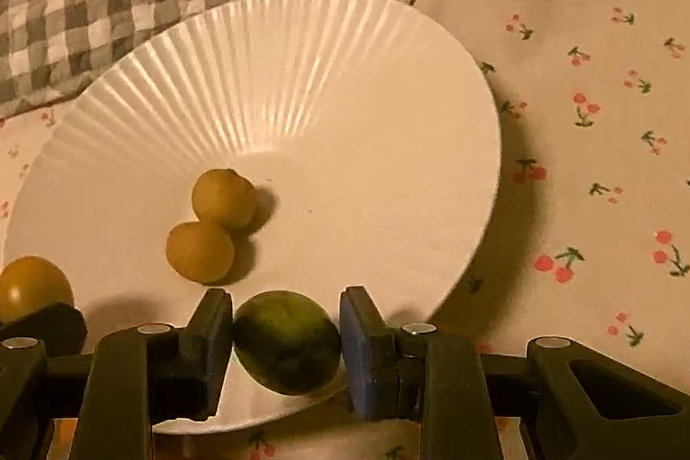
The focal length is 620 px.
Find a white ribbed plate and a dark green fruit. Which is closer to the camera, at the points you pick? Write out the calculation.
White ribbed plate: pixel (349, 104), depth ≈ 27.0 cm
Dark green fruit: pixel (289, 346), depth ≈ 12.9 cm
Comparison: 12.9 < 27.0
Closer: dark green fruit
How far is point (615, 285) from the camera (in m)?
0.192
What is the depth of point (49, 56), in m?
0.365
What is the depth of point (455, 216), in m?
0.197
